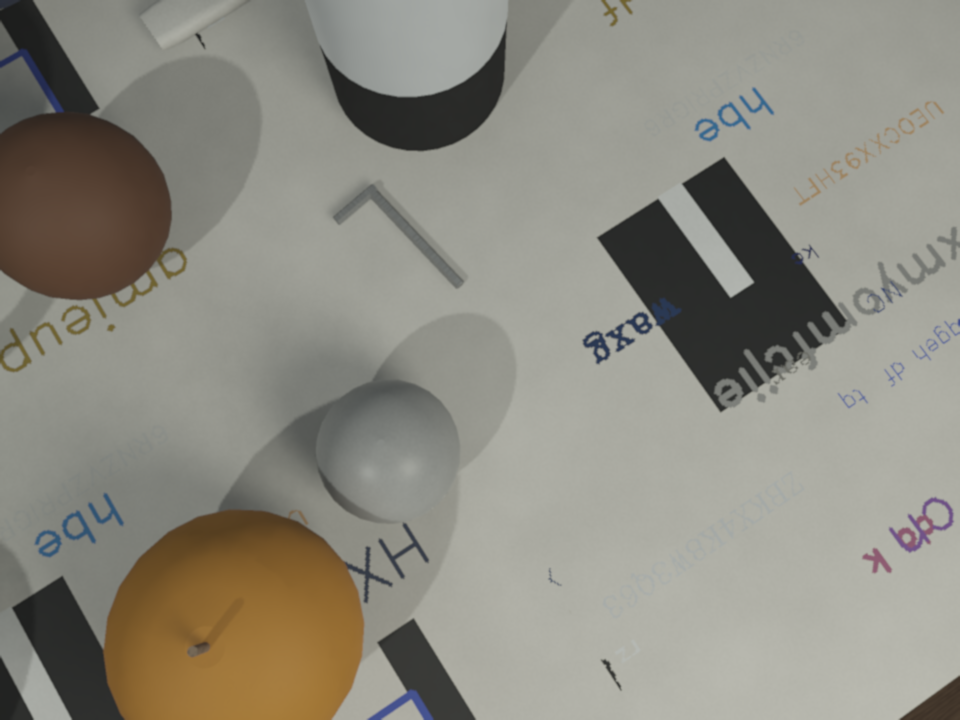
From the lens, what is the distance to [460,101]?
295 mm

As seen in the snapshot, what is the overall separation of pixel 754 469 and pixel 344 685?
5.63 inches

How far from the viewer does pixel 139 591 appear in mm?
239

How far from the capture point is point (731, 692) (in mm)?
287

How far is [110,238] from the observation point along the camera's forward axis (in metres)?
0.27

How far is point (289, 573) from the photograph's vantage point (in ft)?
0.79

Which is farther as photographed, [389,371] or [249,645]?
[389,371]

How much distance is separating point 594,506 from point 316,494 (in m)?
0.09

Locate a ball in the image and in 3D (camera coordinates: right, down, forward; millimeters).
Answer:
(388, 451), at (-25, 25, 259)

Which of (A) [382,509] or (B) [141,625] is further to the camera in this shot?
(A) [382,509]

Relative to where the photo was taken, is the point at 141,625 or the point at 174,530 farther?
the point at 174,530

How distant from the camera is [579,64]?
0.33m

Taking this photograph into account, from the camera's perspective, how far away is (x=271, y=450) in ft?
0.99

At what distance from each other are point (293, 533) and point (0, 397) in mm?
123

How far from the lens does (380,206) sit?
0.32 meters

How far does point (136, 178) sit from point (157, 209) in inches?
0.45

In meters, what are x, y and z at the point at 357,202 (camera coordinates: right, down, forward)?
(-0.041, -0.053, 0.315)

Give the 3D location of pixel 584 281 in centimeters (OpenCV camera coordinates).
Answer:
(3.5, -2.6, 31.3)
